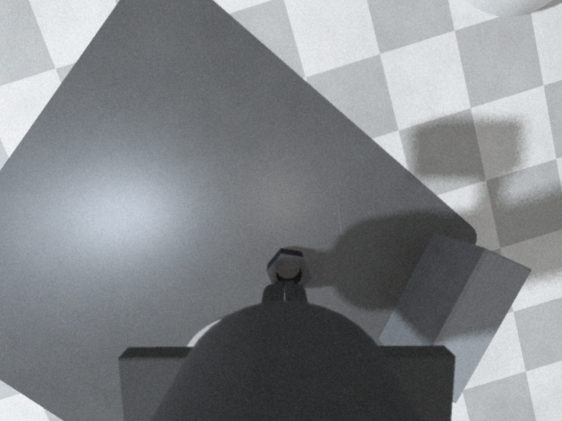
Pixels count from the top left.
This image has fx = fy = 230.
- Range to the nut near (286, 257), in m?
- 0.146 meters
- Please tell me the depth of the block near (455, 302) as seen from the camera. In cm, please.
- 12.2 centimeters
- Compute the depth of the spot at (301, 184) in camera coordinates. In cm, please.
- 15.5 centimeters
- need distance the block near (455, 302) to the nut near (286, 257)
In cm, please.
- 9.6 centimeters
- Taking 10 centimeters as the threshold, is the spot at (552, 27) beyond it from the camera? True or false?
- true
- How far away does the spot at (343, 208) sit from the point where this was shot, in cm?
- 15.7 centimeters
